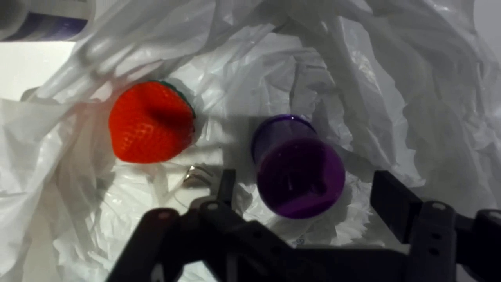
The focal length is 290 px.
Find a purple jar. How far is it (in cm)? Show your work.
Location: (301, 179)
Endpoints: (256, 173), (340, 158)
Apparent span = √((340 − 256)² + (173 − 158)²) = 85 px
True span ≈ 4.2 cm
Distance = focal length × true span ÷ apparent span = 290 × 4.2 ÷ 85 = 14.3 cm
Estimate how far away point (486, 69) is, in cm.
17.5
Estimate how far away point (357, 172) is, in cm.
20.1
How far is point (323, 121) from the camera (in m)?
0.19
